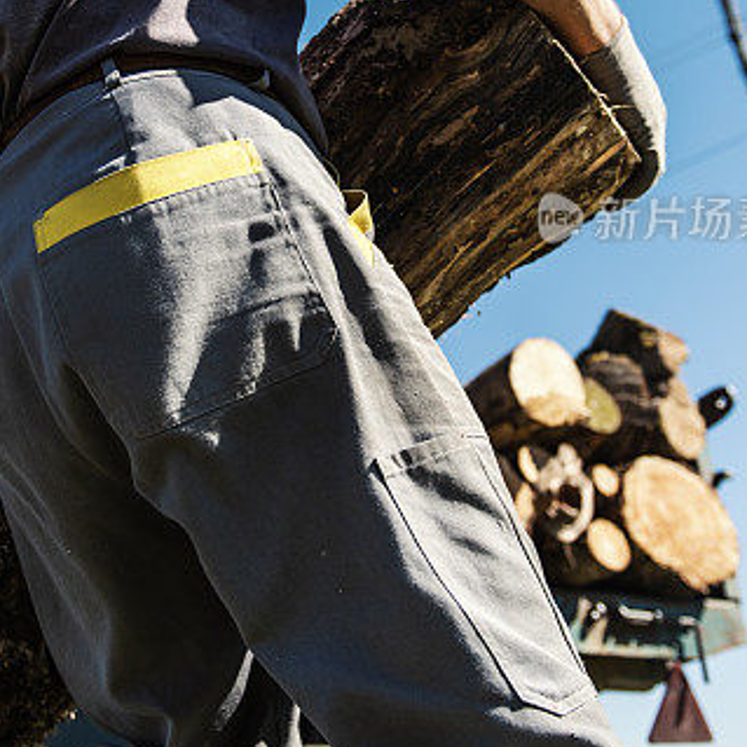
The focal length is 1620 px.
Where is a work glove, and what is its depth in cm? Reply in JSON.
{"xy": [631, 104], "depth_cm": 167.3}
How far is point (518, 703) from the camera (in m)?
1.216
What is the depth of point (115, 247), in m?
1.357
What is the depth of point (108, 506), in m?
1.467
